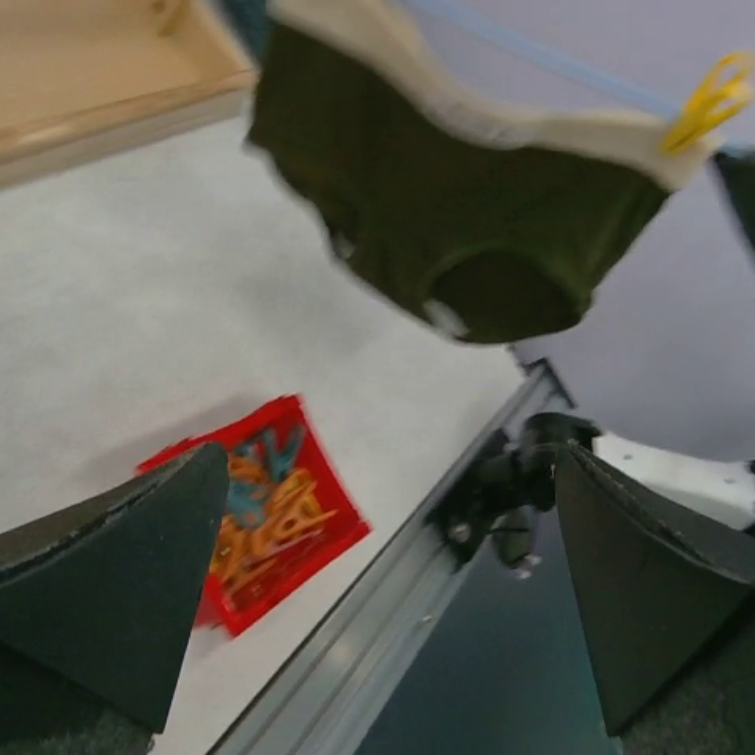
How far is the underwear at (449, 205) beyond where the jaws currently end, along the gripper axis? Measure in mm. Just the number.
240

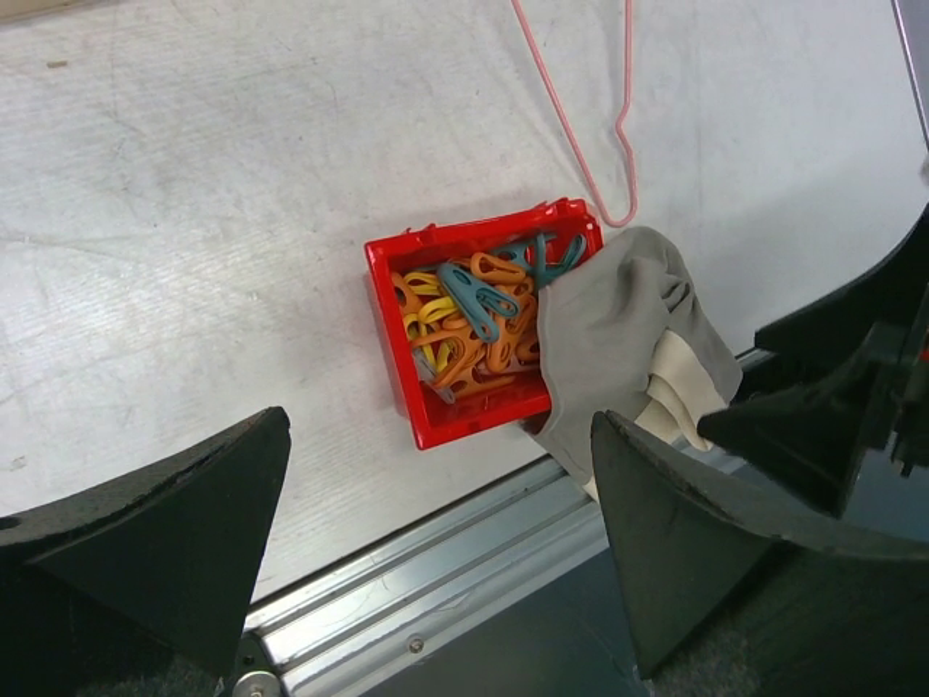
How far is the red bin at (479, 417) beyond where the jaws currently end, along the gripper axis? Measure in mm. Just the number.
99

